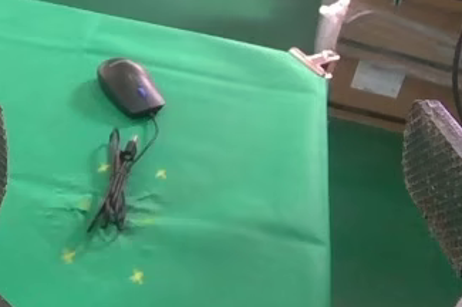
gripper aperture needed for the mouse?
5.9 cm
